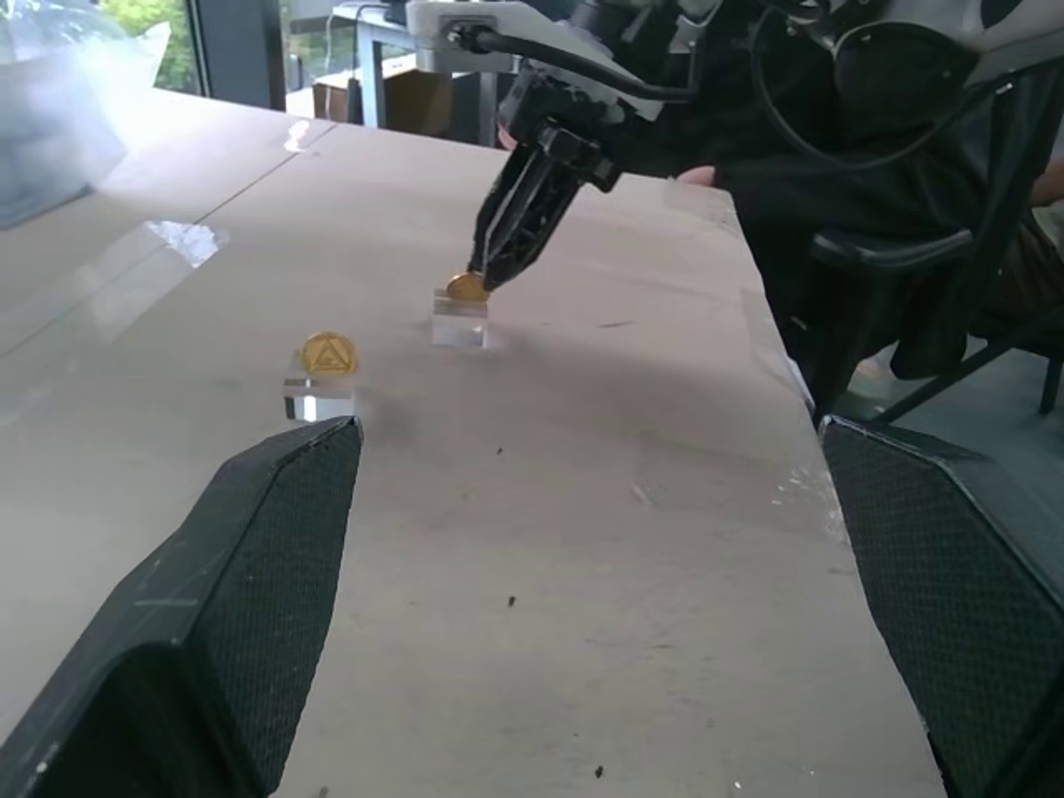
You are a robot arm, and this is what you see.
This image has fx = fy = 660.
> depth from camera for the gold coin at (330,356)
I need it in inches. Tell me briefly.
The gold coin at (330,356) lies at roughly 11 in from the camera.
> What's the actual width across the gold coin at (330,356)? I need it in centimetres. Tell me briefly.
The gold coin at (330,356) has a width of 2 cm.
